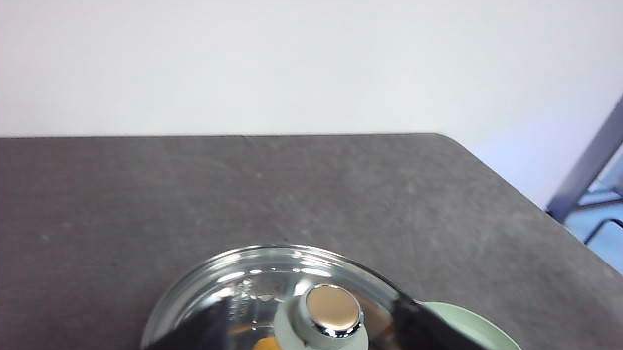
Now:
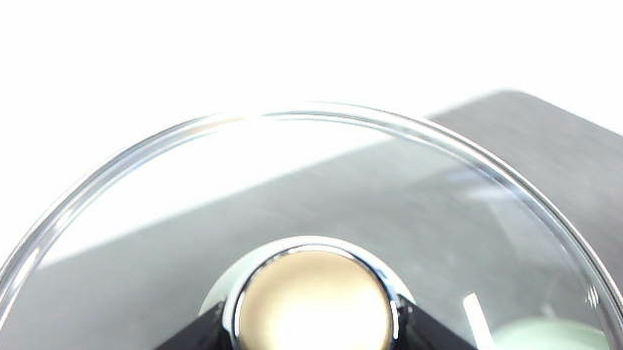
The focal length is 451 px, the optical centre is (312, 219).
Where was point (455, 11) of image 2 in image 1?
[417, 34]
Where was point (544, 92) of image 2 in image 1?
[460, 136]
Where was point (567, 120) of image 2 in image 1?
[475, 161]
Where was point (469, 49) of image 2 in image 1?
[417, 73]
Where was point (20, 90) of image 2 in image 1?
out of view
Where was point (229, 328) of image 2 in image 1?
moved
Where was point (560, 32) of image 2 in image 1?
[487, 88]
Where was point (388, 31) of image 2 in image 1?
[361, 27]
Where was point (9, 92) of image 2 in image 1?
out of view
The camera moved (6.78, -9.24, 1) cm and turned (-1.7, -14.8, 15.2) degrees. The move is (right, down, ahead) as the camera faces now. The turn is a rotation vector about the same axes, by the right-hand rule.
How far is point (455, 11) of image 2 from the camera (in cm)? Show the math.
Match in image 1: (417, 34)
Lens distortion: small
Corrected for the turn = (417, 34) rotated by (1.7, 14.8, -15.2) degrees = (489, -38)
Shift in y = -38 - 11 = -49 px
Pixels from centre = -38 - 219 = -257 px
Depth = (focal length · move down - pixels from centre · move ahead) / shift = (451 · (-9.24) - (-257) · 1) / (-49) = (-4167.24 - (-257)) / (-49) = -3910.24 / (-49) = 79.8 cm
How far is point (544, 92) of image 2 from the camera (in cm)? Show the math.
Match in image 1: (460, 136)
Lens distortion: small
Corrected for the turn = (460, 136) rotated by (1.7, 14.8, -15.2) degrees = (570, 53)
Shift in y = 53 - 92 = -39 px
Pixels from centre = 53 - 219 = -166 px
Depth = (focal length · move down - pixels from centre · move ahead) / shift = (451 · (-9.24) - (-166) · 1) / (-39) = (-4167.24 - (-166)) / (-39) = -4001.24 / (-39) = 102.6 cm
